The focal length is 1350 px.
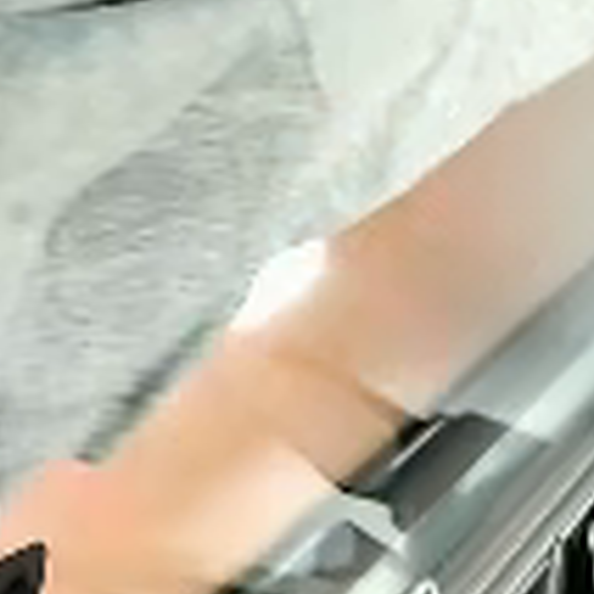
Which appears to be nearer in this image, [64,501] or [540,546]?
[64,501]

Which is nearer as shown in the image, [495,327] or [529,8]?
[529,8]

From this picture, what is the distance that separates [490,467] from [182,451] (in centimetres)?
27.3

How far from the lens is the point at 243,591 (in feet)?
1.69

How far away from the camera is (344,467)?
0.56 meters

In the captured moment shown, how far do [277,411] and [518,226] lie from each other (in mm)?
198

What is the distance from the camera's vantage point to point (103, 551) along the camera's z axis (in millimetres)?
415

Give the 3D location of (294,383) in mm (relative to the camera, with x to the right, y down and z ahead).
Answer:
(-1, 31, 486)

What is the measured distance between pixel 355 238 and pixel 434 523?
191 mm

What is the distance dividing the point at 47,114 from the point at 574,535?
575 millimetres

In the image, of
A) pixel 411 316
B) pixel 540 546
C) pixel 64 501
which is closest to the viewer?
pixel 64 501

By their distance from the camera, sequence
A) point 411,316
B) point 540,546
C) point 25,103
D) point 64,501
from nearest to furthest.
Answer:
point 25,103, point 64,501, point 411,316, point 540,546

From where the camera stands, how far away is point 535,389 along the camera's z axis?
27.76 inches

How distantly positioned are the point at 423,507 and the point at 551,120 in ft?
0.60

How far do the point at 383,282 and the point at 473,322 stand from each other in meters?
0.12

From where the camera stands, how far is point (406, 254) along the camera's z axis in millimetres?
530

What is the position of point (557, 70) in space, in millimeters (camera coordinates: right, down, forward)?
(104, -91, 543)

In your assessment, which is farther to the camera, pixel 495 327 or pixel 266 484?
pixel 495 327

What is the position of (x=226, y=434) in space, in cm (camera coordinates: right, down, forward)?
(-2.4, 4.7, 45.5)

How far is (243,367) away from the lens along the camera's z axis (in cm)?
44.6

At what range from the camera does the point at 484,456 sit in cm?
65.5

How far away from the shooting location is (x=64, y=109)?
0.883 feet

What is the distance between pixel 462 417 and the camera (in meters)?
0.65
